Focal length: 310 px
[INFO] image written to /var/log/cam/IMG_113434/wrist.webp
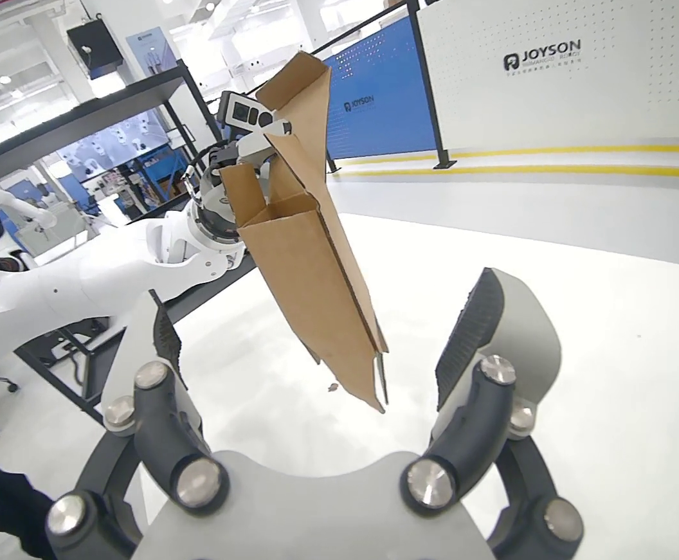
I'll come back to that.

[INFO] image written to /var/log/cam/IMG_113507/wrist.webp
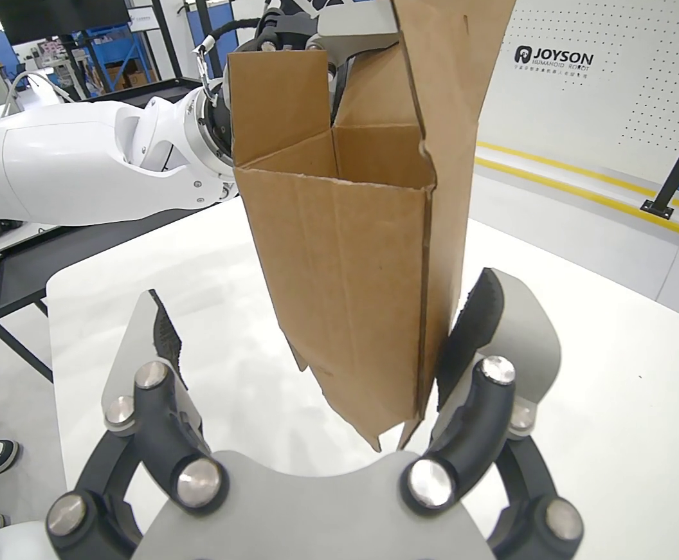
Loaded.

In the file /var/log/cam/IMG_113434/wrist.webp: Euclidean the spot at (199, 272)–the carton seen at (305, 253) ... 25.0cm.
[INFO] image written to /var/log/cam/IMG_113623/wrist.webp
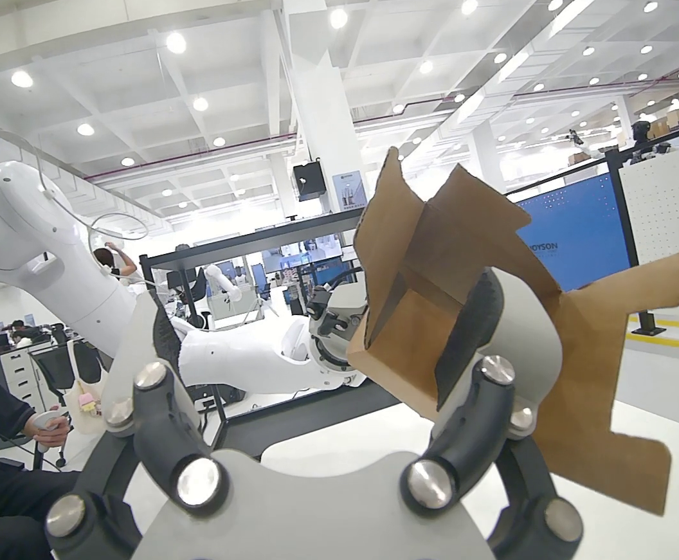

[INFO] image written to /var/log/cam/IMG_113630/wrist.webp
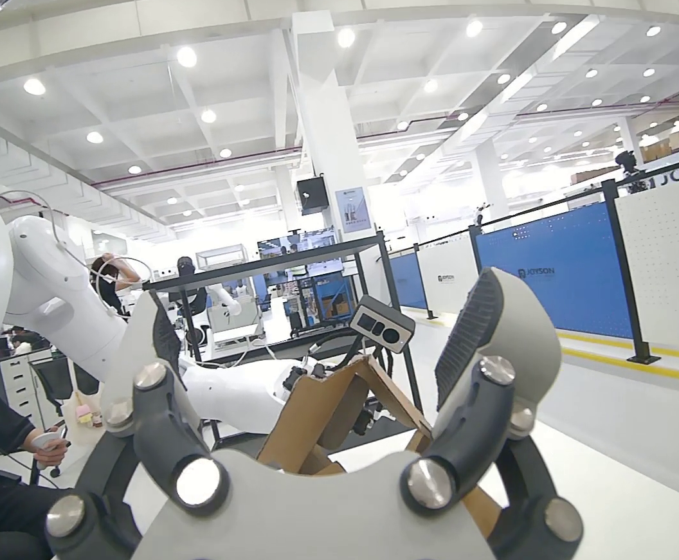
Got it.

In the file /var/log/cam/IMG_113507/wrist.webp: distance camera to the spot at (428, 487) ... 5.8cm.
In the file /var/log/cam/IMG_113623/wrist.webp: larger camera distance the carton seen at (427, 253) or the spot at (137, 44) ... The spot at (137, 44).
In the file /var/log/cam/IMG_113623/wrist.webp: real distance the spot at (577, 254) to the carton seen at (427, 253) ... 268.0cm.
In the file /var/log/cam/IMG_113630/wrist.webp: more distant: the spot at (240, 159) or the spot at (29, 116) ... The spot at (240, 159).
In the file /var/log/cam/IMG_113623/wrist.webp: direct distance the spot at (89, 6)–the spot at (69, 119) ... 177.8cm.
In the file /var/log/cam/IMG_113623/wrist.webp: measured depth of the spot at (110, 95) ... 370.3cm.
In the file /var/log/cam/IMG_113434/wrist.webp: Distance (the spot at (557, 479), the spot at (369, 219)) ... 55.9cm.
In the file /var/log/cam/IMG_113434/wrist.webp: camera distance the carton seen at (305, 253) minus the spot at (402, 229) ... -44.8cm.
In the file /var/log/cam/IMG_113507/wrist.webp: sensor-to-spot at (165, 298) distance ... 39.9cm.
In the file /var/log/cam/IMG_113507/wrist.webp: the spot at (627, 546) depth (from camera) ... 21.5cm.
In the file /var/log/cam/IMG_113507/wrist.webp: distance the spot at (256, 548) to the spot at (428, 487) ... 3.0cm.
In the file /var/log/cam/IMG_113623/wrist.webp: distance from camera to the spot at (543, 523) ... 6.9cm.
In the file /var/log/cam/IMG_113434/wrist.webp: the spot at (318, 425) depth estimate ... 34.8cm.
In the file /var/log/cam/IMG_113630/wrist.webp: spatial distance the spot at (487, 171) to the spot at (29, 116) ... 740.7cm.
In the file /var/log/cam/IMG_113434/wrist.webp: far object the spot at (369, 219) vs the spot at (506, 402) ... The spot at (369, 219).
